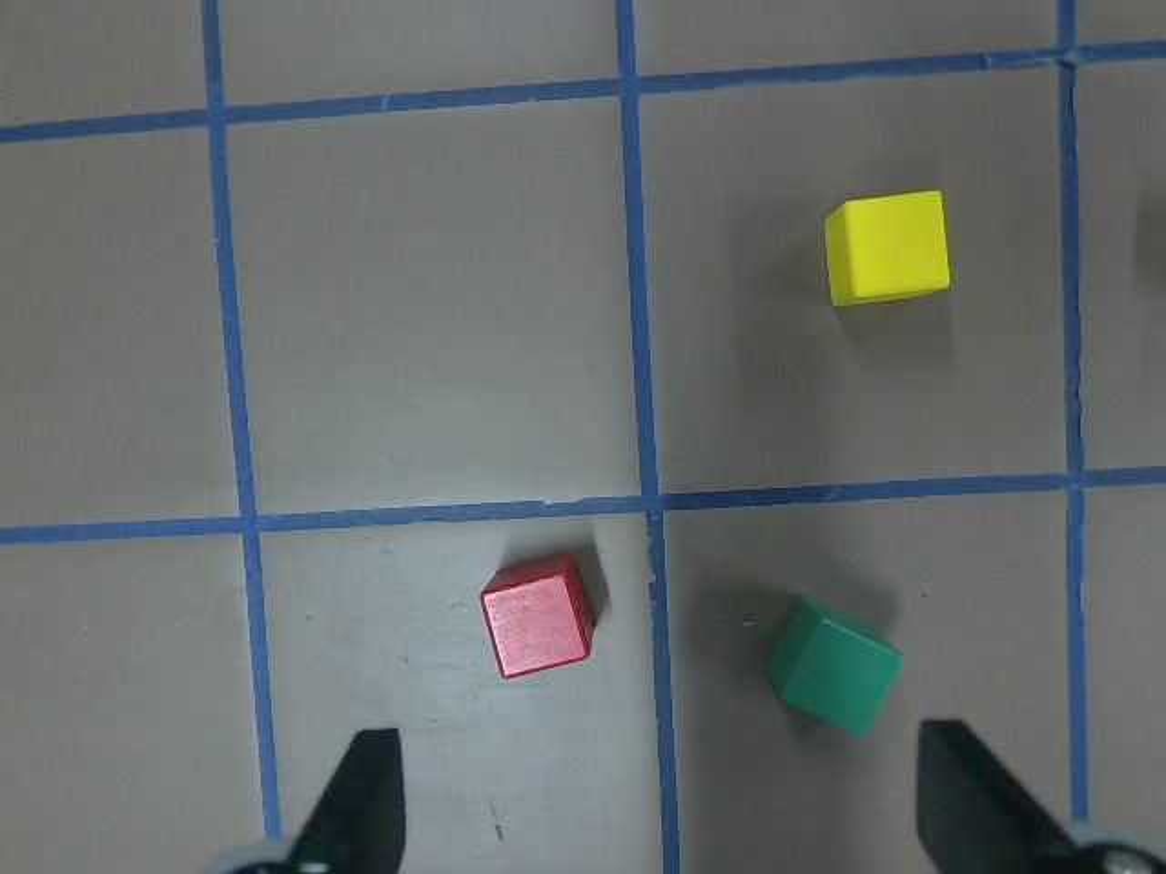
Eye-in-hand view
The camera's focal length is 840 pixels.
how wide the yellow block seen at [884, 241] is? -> about 59 millimetres
